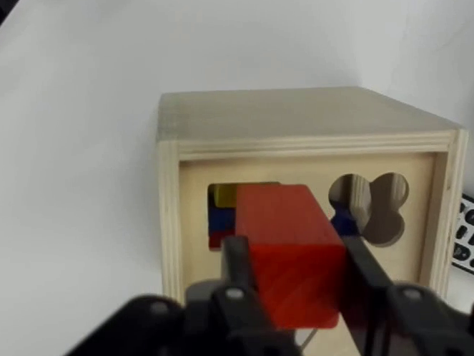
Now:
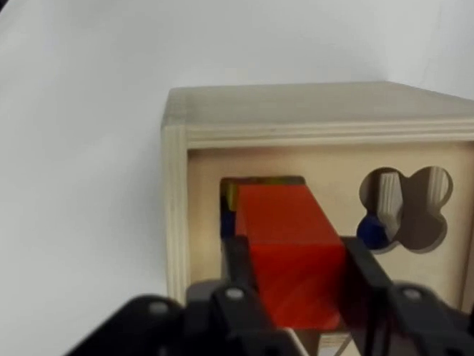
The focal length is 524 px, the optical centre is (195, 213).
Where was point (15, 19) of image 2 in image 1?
[17, 31]
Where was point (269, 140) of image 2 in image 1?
[250, 152]
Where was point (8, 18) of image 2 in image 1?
[10, 29]
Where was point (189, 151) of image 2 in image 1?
[181, 162]
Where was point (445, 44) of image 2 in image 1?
[411, 53]
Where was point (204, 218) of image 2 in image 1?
[194, 219]
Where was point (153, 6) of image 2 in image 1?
[145, 19]
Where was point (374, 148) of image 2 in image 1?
[343, 158]
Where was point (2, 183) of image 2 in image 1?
[6, 181]
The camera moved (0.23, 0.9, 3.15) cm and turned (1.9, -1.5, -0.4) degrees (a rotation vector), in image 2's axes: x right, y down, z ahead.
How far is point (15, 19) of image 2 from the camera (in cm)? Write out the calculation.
In image 1: (17, 31)
Lens distortion: small
Corrected for the turn = (17, 31) rotated by (-1.9, 1.5, 0.4) degrees = (35, 51)
Disparity in y = 51 − 19 = 32 px
Pixels from centre = 51 − 213 = -162 px
Depth = (focal length × move down − pixels from centre × move ahead) / disparity = (524 × 0.9 − (-162) × 3.15) / 32 = (471.6 − (-510.3)) / 32 = 981.9 / 32 = 30.7 cm
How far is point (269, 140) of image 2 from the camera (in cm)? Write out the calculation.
In image 1: (250, 152)
Lens distortion: small
Corrected for the turn = (250, 152) rotated by (-1.9, 1.5, 0.4) degrees = (264, 170)
Disparity in y = 170 − 140 = 30 px
Pixels from centre = 170 − 213 = -43 px
Depth = (focal length × move down − pixels from centre × move ahead) / disparity = (524 × 0.9 − (-43) × 3.15) / 30 = (471.6 − (-135.45)) / 30 = 607.05 / 30 = 20.2 cm
